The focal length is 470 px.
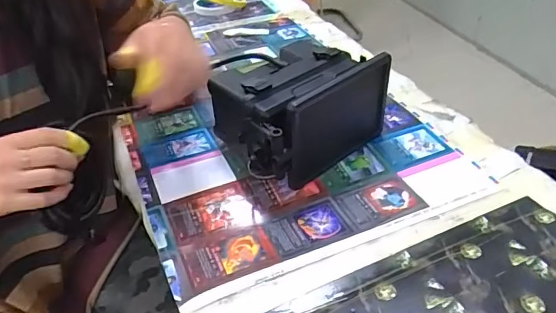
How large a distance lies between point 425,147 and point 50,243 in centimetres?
50.5

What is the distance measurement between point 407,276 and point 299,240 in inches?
4.55

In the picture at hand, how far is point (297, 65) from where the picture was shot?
570 mm

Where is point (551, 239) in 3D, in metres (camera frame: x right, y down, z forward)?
(0.277, 0.084, 0.475)

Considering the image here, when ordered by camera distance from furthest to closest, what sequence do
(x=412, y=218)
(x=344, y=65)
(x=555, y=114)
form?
(x=555, y=114), (x=344, y=65), (x=412, y=218)

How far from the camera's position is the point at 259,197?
542 mm

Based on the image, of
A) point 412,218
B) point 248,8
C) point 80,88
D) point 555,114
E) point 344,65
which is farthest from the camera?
point 555,114

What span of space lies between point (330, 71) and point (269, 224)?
19.1 cm

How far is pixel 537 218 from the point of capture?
50.0 centimetres

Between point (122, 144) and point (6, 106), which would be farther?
point (122, 144)

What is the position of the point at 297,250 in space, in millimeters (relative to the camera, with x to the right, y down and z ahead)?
(20, 97, 484)

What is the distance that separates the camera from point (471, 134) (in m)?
0.630

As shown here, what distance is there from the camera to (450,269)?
17.72 inches

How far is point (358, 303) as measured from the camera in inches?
16.82

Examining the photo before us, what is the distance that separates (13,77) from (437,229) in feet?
1.654

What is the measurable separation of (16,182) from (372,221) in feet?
1.170

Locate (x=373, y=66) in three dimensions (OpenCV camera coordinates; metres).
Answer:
(0.111, -0.104, 0.544)

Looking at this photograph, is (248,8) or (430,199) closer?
(430,199)

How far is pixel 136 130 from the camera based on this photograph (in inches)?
26.02

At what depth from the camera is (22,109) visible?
1.838ft

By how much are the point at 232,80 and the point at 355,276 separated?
10.23 inches

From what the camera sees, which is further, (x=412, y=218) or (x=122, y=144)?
(x=122, y=144)

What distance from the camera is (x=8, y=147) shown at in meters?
0.442
